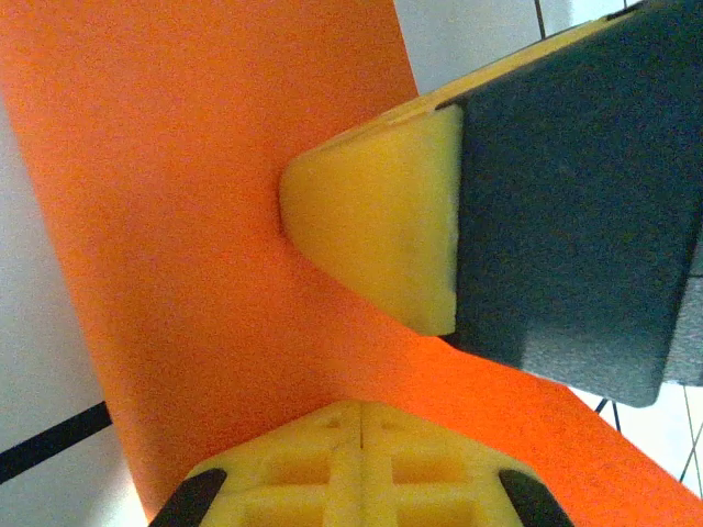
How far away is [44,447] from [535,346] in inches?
2.84

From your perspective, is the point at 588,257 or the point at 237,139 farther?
the point at 237,139

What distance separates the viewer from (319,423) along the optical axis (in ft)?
0.263

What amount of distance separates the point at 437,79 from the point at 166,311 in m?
0.096

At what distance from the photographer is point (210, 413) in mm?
75

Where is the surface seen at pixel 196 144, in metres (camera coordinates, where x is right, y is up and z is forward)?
(-0.026, 0.021, 0.073)

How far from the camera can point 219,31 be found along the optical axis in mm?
76

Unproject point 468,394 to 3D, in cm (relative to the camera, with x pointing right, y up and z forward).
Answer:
(3.3, -3.6, 12.1)

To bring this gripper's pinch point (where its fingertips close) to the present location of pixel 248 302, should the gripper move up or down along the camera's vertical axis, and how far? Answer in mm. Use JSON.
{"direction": "up", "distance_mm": 28}

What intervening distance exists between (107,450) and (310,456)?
0.104ft

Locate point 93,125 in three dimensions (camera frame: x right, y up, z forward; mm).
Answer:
(-37, 20, 63)

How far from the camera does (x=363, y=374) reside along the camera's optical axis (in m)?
0.097

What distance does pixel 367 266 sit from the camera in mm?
67

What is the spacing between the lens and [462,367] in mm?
121

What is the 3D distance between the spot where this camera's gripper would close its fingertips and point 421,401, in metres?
0.023

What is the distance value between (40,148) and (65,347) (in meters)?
0.029

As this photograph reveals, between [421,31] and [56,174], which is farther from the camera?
[421,31]

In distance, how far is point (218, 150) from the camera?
0.249ft

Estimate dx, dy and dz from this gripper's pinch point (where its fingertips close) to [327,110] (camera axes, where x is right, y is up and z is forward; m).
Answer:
(-0.006, 0.068, 0.001)

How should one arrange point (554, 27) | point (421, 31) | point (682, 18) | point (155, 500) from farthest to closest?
point (554, 27) → point (421, 31) → point (155, 500) → point (682, 18)

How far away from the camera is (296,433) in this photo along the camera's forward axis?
0.249 ft

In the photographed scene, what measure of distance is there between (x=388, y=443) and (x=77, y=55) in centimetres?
7.6

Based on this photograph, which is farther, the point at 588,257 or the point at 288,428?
the point at 288,428

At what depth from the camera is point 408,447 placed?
72 millimetres

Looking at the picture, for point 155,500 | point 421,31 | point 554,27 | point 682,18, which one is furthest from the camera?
point 554,27

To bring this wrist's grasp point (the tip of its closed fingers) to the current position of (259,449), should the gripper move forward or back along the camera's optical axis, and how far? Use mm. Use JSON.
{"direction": "back", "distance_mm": 23}

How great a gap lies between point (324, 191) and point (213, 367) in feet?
0.117
